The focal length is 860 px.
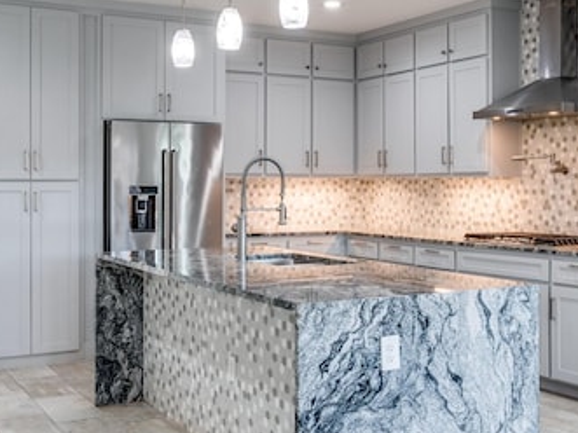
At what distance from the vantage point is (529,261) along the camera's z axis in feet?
16.6

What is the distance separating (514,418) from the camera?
315cm

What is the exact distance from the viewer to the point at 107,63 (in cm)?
607

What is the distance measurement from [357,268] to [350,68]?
12.5 feet

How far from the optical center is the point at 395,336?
2.88 m

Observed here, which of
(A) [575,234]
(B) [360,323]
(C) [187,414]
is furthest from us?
(A) [575,234]

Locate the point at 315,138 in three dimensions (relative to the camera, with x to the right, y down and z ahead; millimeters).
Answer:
(217, -636, 7073)

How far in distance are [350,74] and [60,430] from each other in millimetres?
4031

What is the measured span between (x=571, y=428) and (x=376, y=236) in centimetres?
255

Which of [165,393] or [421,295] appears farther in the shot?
[165,393]

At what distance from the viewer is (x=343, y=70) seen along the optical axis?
284 inches

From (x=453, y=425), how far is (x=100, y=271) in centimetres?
250

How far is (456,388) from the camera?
119 inches

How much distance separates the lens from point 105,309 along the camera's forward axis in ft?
16.0

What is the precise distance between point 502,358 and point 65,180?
12.3 feet

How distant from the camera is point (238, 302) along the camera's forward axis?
3653 mm

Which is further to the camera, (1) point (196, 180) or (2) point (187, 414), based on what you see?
(1) point (196, 180)

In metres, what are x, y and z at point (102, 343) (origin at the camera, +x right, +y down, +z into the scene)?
(-1.04, 0.71, 4.86)

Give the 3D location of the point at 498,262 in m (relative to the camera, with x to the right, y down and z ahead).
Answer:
(1.30, 0.29, 5.30)

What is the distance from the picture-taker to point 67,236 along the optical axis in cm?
597

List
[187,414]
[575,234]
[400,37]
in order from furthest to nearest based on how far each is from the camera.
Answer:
[400,37] → [575,234] → [187,414]

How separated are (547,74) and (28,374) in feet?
12.6

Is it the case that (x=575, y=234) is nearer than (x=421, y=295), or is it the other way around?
(x=421, y=295)
